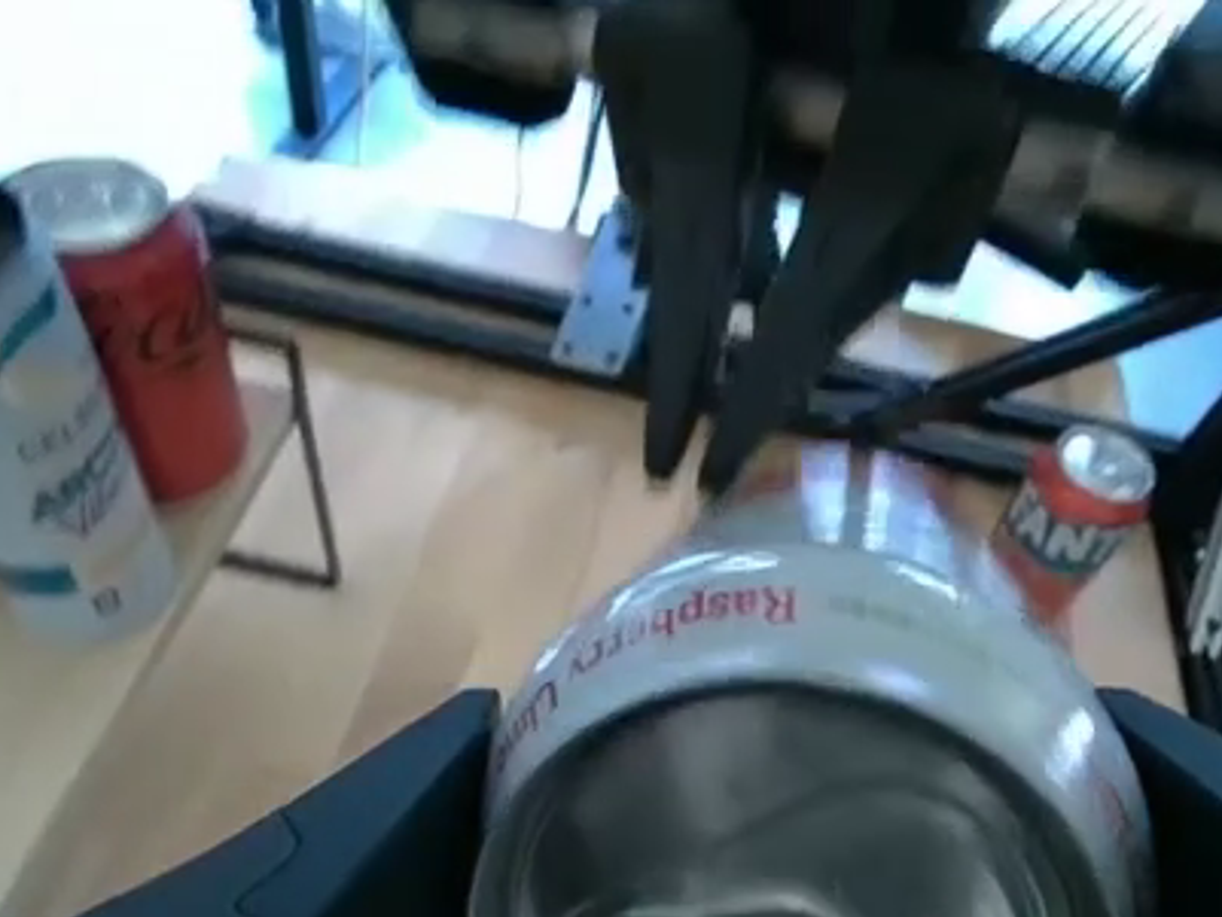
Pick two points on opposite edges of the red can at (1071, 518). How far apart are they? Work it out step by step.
Real span ~ 6.3 cm
Edges: (1024, 480), (1114, 553)
Span in the image = sqrt((1114 - 1024)**2 + (553 - 480)**2) = 116 px
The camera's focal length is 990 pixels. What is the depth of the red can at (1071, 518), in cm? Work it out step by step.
Depth = focal length * real span / span in the image = 990 * 6.3 / 116 = 53.8 cm
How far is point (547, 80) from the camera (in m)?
0.211
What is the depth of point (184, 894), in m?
0.063
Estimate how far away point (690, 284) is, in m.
0.175
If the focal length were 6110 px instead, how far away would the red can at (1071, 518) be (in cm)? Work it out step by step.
Depth = focal length * real span / span in the image = 6110 * 6.3 / 116 = 331.8 cm
